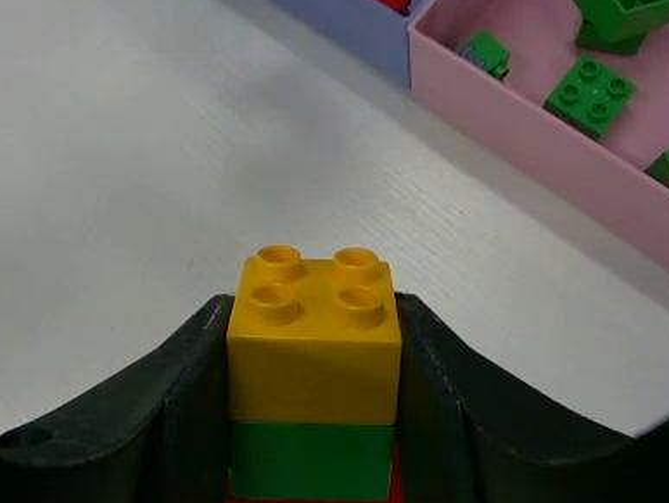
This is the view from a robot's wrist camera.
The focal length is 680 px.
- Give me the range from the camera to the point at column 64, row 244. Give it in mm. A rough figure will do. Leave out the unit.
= 369
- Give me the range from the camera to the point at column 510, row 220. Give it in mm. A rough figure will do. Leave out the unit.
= 345
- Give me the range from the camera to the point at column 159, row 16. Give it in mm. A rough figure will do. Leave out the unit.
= 398
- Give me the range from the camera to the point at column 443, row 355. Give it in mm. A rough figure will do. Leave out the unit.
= 105
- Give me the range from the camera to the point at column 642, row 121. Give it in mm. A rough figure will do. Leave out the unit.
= 345
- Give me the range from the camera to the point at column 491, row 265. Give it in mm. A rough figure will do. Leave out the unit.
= 341
